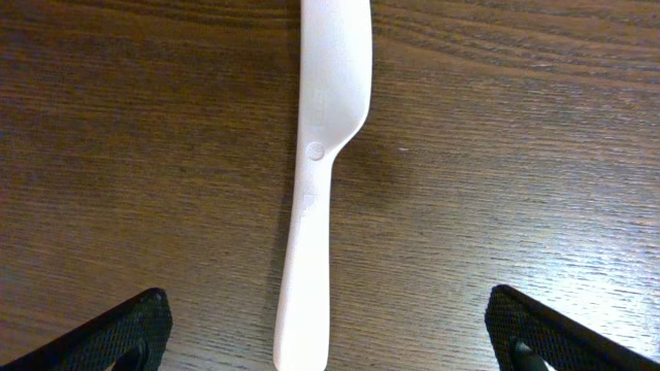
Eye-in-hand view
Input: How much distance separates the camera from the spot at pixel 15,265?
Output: about 13.4 cm
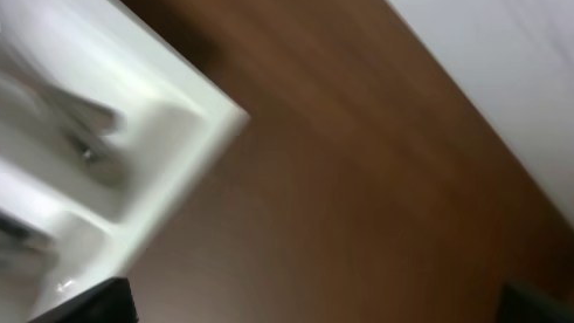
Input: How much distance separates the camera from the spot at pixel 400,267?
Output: about 42.5 cm
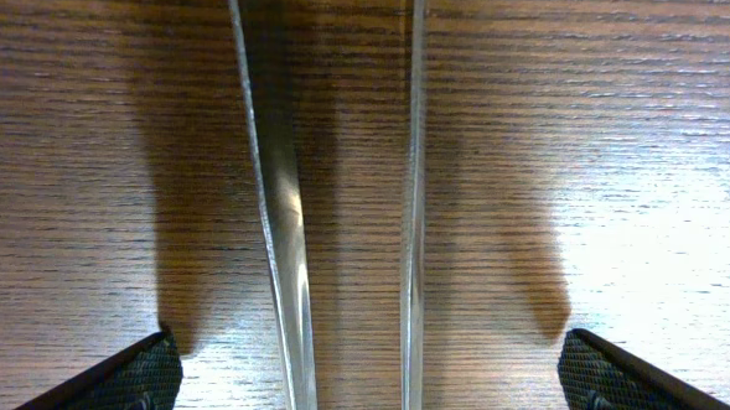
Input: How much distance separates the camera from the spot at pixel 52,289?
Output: about 9.0 cm
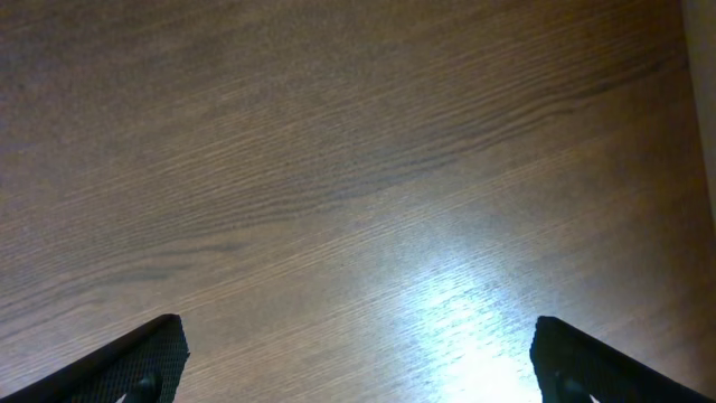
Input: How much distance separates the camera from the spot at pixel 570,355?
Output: about 7.8 cm
